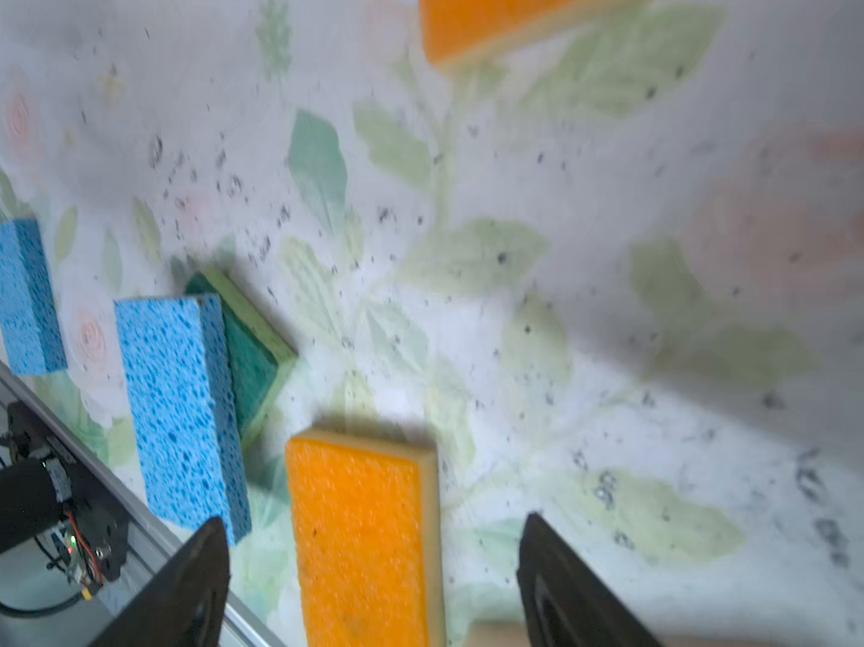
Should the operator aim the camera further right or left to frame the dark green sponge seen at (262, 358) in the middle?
Left.

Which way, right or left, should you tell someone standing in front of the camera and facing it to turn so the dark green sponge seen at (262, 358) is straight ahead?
Right.

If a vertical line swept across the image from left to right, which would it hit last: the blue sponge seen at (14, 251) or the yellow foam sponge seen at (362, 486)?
The yellow foam sponge.

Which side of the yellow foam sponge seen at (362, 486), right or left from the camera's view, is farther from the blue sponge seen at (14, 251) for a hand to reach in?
Right.

